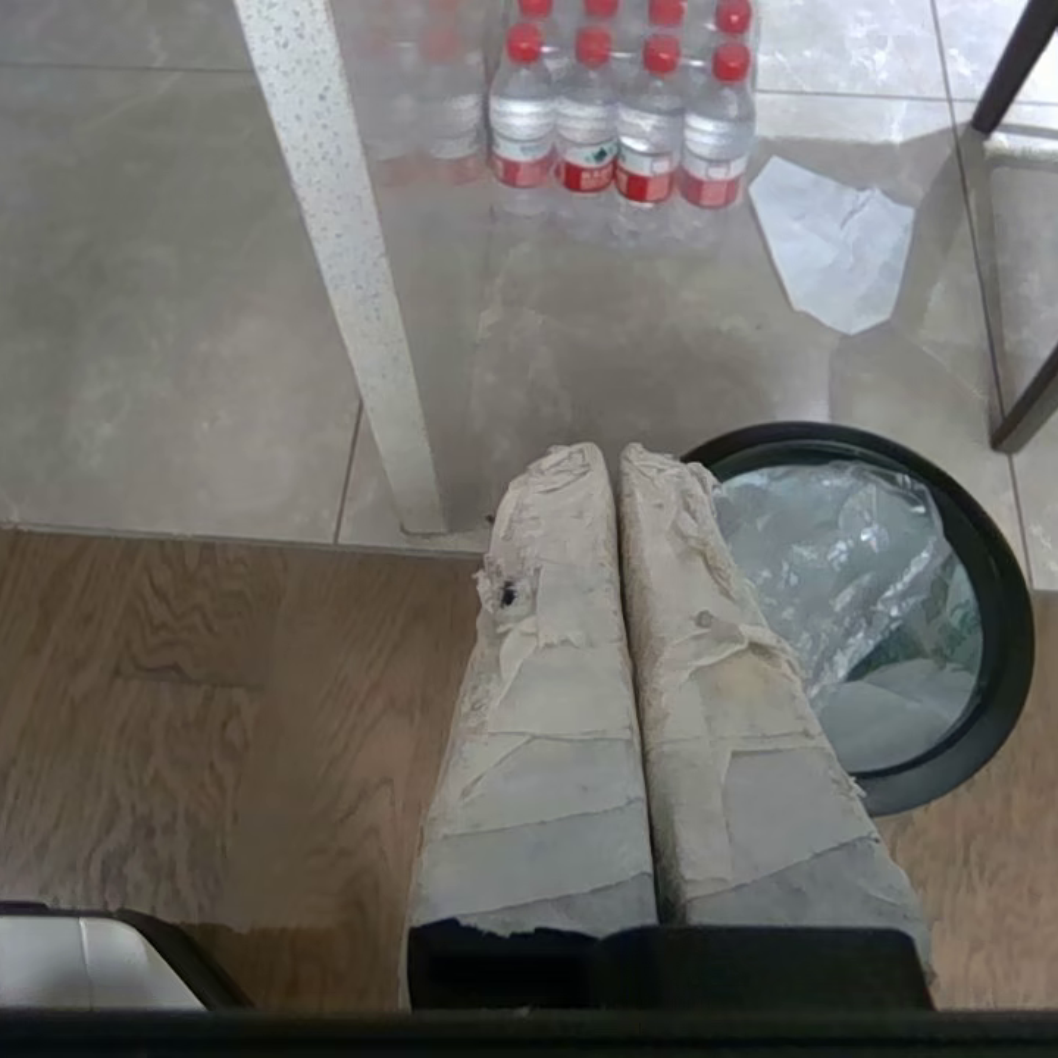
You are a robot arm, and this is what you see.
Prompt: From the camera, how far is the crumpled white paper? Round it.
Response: 102cm

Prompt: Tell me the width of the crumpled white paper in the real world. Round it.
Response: 16cm

